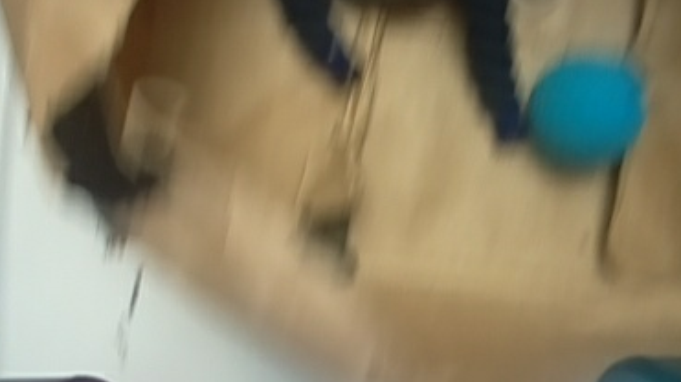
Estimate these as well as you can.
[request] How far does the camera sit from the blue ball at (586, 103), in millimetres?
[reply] Roughly 205 millimetres.
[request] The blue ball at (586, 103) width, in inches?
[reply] Roughly 1.5 inches.
